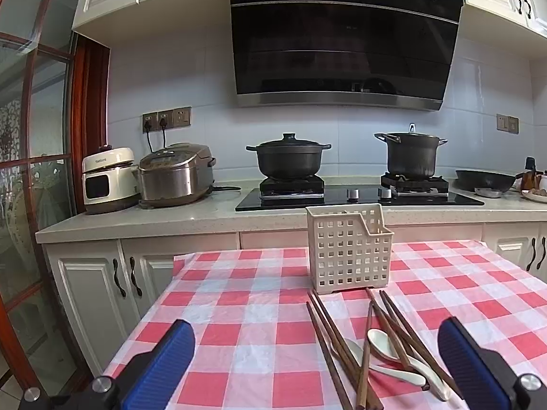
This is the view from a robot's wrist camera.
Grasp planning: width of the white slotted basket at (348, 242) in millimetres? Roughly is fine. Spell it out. one hundred forty-nine millimetres
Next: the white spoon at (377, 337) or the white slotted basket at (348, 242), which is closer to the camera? the white spoon
